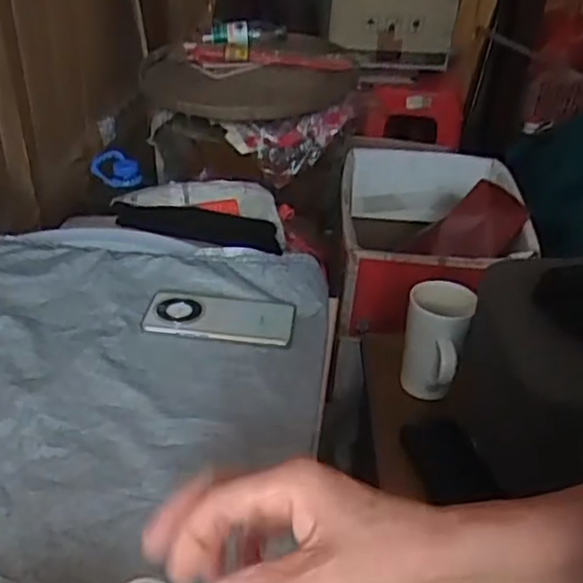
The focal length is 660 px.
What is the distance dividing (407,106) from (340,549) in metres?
2.192

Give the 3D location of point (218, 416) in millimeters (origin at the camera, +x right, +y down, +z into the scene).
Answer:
(-67, 115, 602)

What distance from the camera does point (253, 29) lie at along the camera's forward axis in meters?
1.820

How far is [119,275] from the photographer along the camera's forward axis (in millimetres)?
776

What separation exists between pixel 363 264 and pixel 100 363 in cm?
76.0

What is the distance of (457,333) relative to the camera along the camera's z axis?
2.820ft

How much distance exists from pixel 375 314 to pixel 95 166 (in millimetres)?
681

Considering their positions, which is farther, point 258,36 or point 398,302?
point 258,36

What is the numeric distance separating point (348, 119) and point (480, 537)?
1.369 m

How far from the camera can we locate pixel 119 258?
2.660 ft

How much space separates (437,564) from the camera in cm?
33.7

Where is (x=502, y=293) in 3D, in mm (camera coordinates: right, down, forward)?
(245, 3, 808)

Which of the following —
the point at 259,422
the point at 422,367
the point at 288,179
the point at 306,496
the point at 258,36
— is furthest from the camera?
the point at 258,36

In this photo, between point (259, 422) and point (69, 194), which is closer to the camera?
point (259, 422)

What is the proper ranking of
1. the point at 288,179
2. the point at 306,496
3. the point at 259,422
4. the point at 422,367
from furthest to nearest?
the point at 288,179 → the point at 422,367 → the point at 259,422 → the point at 306,496

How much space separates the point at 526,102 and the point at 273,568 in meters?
2.694

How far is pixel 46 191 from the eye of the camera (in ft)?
4.889

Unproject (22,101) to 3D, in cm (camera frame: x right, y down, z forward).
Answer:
(-50.5, -35.8, 121.8)

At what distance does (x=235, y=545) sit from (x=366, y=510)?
0.094 metres

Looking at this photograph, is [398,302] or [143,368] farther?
[398,302]

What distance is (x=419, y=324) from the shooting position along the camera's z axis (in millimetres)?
876

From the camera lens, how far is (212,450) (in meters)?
0.570

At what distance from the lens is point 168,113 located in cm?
146.0
